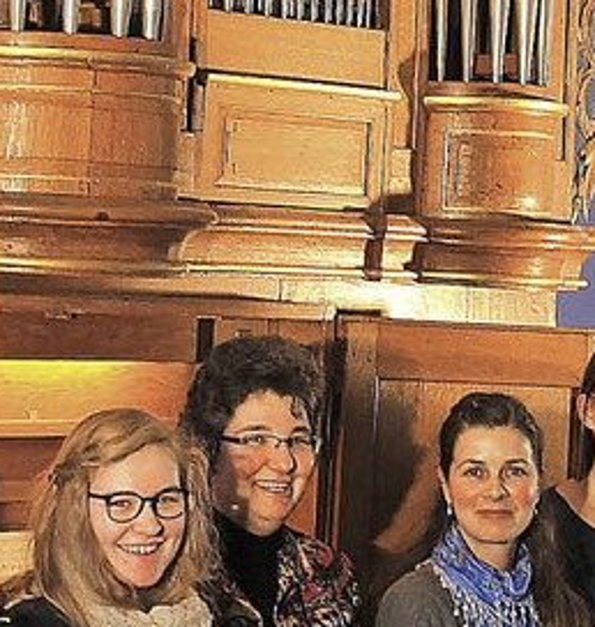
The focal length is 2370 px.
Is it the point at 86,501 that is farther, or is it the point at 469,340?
the point at 469,340

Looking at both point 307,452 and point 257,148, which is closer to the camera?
point 307,452

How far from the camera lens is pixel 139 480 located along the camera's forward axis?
12.1 feet

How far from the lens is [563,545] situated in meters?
4.46

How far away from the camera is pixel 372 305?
5447 mm

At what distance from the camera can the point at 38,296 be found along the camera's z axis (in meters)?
4.90

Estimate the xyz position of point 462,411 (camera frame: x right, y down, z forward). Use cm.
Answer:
(30, 18, 438)

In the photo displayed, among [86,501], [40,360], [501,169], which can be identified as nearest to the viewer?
[86,501]

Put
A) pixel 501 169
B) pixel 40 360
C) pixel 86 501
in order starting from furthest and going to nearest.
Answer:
pixel 501 169 → pixel 40 360 → pixel 86 501

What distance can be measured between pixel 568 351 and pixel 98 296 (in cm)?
102

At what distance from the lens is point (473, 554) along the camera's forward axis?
435cm

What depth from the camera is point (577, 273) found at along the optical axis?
5.66 m

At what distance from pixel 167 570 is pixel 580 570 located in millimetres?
1020

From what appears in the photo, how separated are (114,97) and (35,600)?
55.7 inches

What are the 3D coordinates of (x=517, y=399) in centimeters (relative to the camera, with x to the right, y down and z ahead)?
(43, 17, 468)

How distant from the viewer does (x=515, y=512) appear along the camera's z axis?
4.33 metres

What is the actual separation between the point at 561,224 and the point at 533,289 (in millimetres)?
173

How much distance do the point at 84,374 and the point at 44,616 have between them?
1.02 m

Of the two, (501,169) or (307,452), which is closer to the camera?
(307,452)

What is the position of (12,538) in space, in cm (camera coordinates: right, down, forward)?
(-53, 41, 437)

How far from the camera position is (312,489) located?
16.4 ft

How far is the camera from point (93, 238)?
4865 millimetres

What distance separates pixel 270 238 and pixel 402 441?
0.56 m
